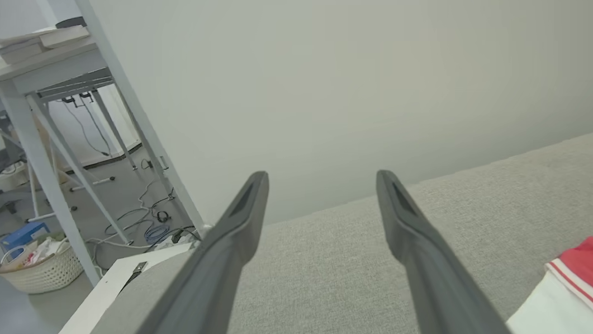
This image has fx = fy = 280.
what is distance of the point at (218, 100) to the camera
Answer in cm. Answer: 60.0 centimeters
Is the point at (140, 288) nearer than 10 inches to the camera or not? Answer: no
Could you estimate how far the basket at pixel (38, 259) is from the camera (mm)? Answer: 1084 millimeters
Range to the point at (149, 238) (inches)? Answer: 50.8 inches
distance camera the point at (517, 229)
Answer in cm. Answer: 28.7 centimeters
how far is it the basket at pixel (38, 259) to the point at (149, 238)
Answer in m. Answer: 0.398 meters
